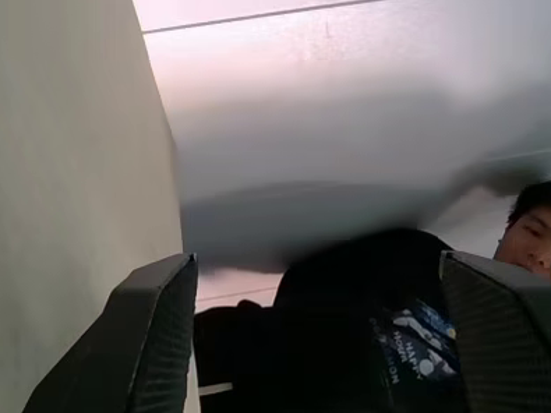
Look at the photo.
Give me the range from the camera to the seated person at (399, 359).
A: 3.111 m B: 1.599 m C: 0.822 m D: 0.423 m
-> C
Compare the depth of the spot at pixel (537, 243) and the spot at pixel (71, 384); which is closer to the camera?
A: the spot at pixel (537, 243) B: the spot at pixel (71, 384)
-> B
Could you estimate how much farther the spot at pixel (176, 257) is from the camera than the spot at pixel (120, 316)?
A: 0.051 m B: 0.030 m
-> B
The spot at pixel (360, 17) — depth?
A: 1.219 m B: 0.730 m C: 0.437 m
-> B
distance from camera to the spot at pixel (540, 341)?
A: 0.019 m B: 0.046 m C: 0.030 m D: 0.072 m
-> D
